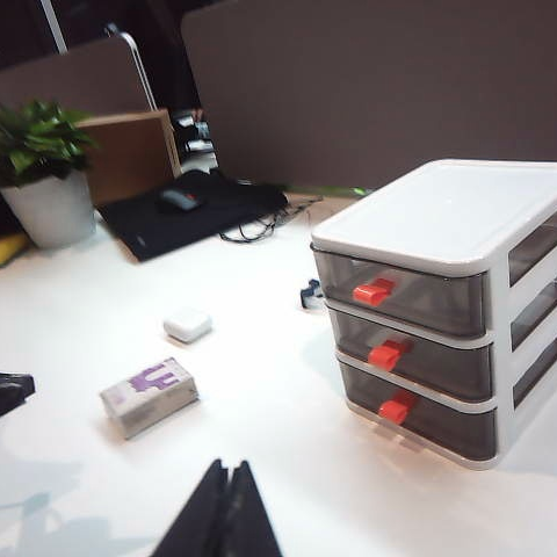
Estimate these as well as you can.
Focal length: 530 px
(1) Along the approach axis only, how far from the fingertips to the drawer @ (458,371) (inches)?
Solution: About 7.6 inches
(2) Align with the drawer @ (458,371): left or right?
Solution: Right
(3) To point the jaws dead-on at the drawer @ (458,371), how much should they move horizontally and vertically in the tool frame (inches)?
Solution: 4.6 inches to the right; 5.7 inches down
